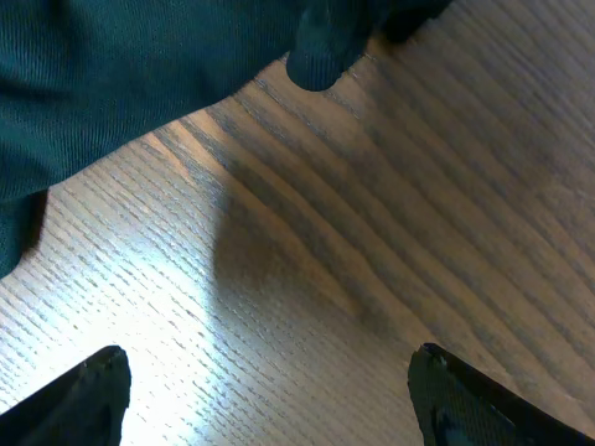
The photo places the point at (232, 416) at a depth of 15.0 cm.
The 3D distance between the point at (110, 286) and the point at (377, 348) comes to 10.1 cm.
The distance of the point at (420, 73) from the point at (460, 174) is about 3.9 cm.
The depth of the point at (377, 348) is 15.3 cm.
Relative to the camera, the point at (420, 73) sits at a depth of 14.7 cm.
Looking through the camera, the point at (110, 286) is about 14.3 cm away.
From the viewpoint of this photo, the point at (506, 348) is 15.7 cm away.
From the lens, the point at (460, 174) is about 15.1 cm away.
